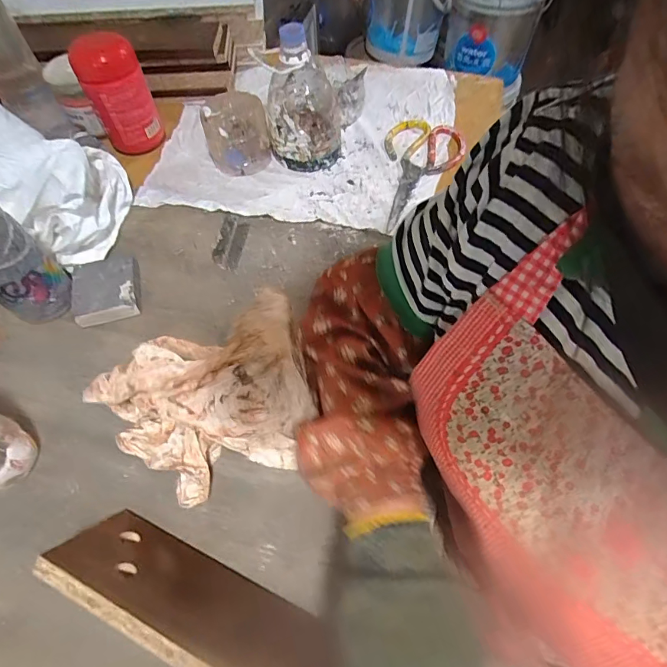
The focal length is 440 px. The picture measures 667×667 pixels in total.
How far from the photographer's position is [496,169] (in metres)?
0.248

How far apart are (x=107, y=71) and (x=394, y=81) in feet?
1.574

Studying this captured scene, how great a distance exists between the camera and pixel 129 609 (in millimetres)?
296

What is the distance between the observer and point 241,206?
598mm

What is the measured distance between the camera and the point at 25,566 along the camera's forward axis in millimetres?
380

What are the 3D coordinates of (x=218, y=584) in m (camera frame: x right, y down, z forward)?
(-0.090, 0.197, 0.342)

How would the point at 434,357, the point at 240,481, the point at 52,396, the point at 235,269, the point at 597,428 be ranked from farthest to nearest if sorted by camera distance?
the point at 235,269, the point at 52,396, the point at 240,481, the point at 434,357, the point at 597,428

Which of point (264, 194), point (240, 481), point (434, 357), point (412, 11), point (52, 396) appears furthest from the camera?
point (412, 11)

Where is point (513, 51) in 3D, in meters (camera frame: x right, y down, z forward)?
(0.603, -0.942, 1.456)

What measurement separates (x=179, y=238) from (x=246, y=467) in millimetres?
312

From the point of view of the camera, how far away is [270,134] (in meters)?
0.644

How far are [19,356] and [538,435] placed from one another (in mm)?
514

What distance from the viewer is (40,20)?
25.33 inches

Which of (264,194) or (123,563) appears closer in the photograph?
(123,563)

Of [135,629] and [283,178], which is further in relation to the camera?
[283,178]

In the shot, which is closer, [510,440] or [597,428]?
[597,428]

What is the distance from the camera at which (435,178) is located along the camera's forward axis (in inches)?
24.96

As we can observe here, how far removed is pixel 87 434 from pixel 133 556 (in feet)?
0.484

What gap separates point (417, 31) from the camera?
1.579 m

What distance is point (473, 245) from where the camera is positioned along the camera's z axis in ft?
0.834

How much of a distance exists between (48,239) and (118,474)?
0.293m

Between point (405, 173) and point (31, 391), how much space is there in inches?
21.49

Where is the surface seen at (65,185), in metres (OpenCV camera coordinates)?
(-0.291, -0.161, 0.472)
